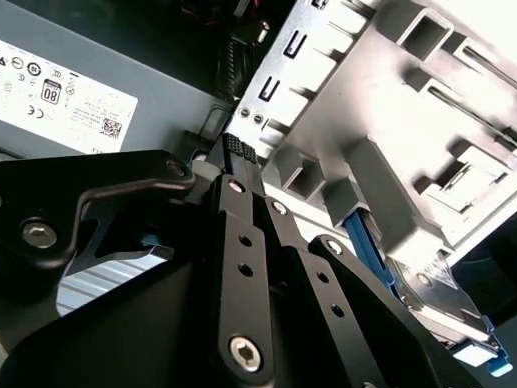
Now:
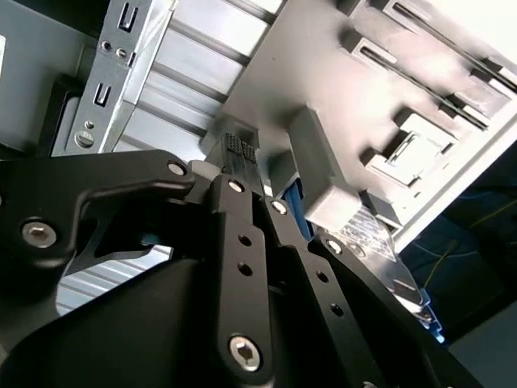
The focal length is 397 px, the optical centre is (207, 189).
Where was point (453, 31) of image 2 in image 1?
[515, 70]
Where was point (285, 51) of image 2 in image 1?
[351, 87]
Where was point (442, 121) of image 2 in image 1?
[497, 152]
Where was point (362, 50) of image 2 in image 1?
[429, 89]
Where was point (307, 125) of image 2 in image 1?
[368, 156]
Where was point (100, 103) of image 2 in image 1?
hidden
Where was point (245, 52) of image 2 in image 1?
[312, 88]
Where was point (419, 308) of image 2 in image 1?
[487, 337]
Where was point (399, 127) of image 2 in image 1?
[456, 158]
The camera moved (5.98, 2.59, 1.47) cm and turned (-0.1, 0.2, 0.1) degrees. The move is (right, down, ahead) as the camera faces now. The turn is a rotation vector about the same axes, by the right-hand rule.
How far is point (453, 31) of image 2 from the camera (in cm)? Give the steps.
In image 1: (515, 70)
Lens distortion: small
With the camera's turn undone = (515, 70) rotated by (0.1, -0.2, -0.1) degrees = (513, 69)
Disparity in x = 513 - 453 = 60 px
Pixels from centre = 513 - 207 = 306 px
Depth = (focal length * move right - pixels from centre * move ahead) / disparity = (397 * 5.98 - 306 * 1.47) / 60 = (2374.06 - 449.82) / 60 = 1924.24 / 60 = 32.1 cm
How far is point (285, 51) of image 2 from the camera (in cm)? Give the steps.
In image 1: (351, 87)
Lens distortion: small
With the camera's turn undone = (351, 87) rotated by (0.1, -0.2, -0.1) degrees = (349, 86)
Disparity in x = 349 - 285 = 64 px
Pixels from centre = 349 - 207 = 142 px
Depth = (focal length * move right - pixels from centre * move ahead) / disparity = (397 * 5.98 - 142 * 1.47) / 64 = (2374.06 - 208.74) / 64 = 2165.32 / 64 = 33.8 cm
